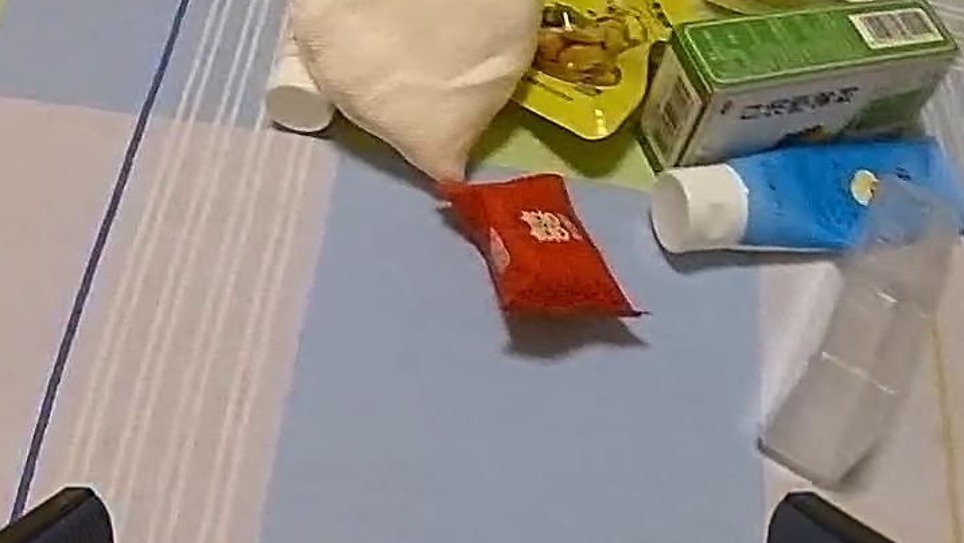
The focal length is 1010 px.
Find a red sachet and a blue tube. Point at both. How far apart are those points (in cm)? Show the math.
Red sachet: at (540, 247), depth ≈ 29.8 cm
Blue tube: at (805, 193), depth ≈ 33.6 cm
Difference across the image ≈ 10.0 cm
Depth difference = 33.6 - 29.8 = 3.8 cm
Straight-line distance = sqrt(difference across the image^2 + depth difference^2) = sqrt(10.0^2 + 3.8^2) = 10.7 cm
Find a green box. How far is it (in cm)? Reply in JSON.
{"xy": [799, 76], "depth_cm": 31.2}
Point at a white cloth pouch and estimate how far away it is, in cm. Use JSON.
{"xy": [416, 35], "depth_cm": 31.8}
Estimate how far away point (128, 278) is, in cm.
31.0
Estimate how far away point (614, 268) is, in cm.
33.1
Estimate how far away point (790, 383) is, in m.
0.307
